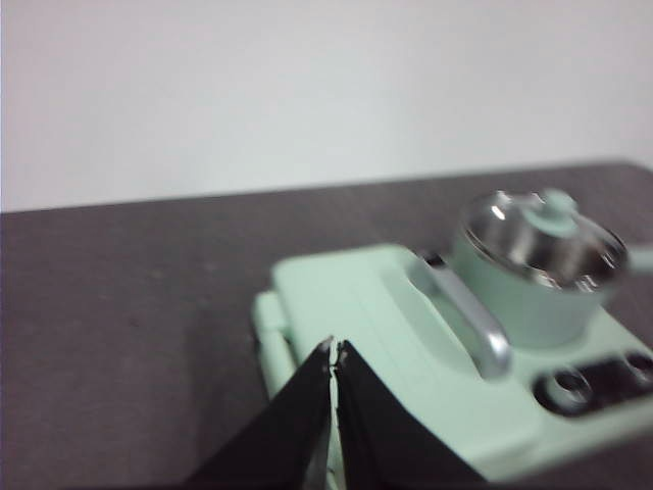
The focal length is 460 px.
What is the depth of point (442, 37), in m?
0.755
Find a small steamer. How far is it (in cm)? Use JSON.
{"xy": [541, 281], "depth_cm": 40.5}
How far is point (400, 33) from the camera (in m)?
0.728
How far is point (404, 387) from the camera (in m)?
0.365
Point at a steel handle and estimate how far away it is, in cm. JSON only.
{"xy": [464, 311], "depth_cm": 39.4}
